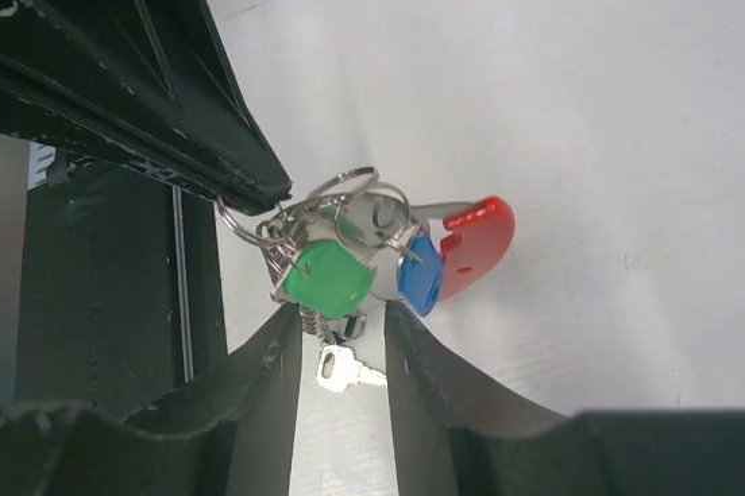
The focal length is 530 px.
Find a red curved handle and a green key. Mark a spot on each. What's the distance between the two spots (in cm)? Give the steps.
Red curved handle: at (482, 228), depth ~ 16.7 cm
Green key: at (328, 282), depth ~ 15.8 cm
Offset in the image plane ~ 5.1 cm
Depth offset = 16.7 - 15.8 = 0.9 cm
Straight-line distance = sqrt(offset in the image plane**2 + depth offset**2) = sqrt(5.1**2 + 0.9**2) = 5.2 cm
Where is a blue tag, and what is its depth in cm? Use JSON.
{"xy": [421, 281], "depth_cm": 17.2}
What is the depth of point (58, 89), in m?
0.118
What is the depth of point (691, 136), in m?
0.267
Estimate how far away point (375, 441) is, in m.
0.274
